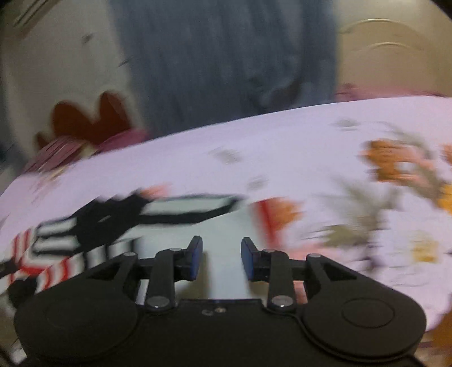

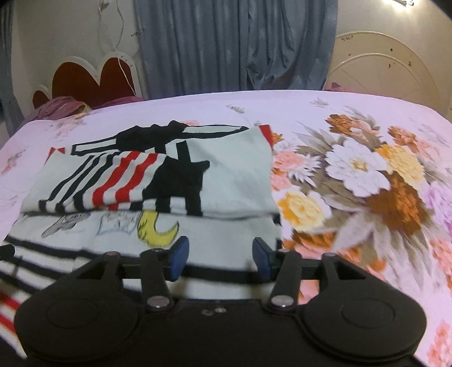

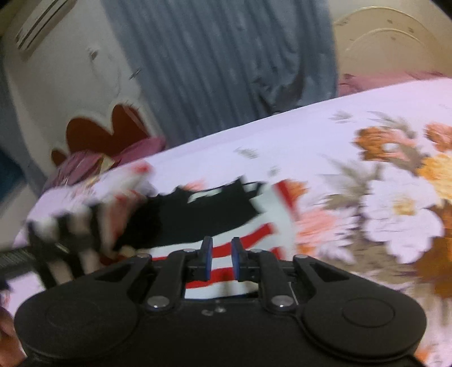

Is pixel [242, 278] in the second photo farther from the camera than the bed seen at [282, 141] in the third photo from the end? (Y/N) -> N
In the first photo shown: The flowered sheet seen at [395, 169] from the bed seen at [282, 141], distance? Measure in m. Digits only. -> 0.189
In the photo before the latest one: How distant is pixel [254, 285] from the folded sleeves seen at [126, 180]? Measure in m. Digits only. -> 0.230
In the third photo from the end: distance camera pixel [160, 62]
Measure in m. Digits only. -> 1.213
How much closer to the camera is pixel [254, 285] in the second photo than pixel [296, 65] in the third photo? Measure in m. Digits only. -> 0.928
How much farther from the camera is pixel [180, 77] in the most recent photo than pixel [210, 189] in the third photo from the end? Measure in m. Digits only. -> 1.065
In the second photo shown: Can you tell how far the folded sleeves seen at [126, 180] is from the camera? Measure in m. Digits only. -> 0.290
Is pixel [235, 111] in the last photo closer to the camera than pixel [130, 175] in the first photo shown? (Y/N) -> N
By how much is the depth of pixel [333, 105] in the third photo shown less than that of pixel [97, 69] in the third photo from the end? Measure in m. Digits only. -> 0.829
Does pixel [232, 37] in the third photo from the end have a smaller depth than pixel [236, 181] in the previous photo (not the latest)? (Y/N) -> N
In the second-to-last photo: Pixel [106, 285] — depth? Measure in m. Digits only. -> 0.059
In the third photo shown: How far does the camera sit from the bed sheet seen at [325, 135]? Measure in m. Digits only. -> 0.365
